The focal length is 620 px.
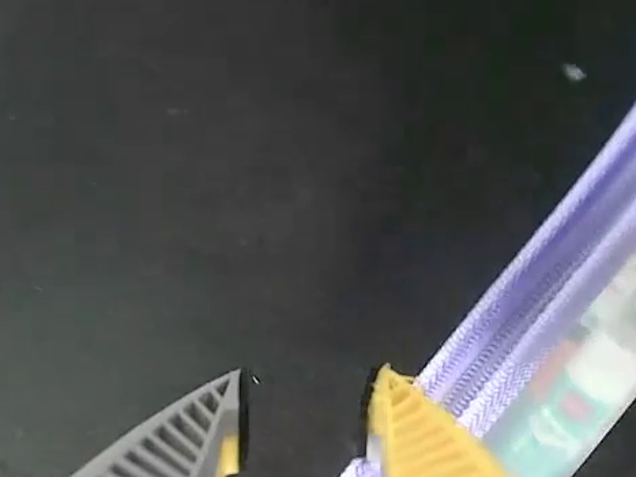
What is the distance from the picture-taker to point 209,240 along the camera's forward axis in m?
0.308

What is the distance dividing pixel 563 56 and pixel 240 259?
16.4cm

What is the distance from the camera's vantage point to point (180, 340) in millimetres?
323

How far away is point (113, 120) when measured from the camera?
317mm

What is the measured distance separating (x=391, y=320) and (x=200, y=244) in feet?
0.336

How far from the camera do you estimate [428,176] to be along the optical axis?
26.5 centimetres

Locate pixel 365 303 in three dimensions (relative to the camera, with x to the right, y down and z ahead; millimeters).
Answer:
(22, 30, 284)

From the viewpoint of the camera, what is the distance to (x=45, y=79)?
0.329m

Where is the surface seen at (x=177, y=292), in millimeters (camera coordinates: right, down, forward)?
(-73, 28, 319)

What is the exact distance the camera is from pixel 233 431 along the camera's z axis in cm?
11.3

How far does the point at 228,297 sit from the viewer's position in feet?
1.014

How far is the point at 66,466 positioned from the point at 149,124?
0.215m

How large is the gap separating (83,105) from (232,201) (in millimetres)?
100

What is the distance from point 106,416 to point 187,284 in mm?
101

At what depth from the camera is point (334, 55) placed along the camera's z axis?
272mm

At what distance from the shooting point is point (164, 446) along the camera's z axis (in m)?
0.100

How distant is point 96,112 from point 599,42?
236 millimetres

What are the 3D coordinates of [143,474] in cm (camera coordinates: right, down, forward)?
(-2.6, 3.6, 9.2)
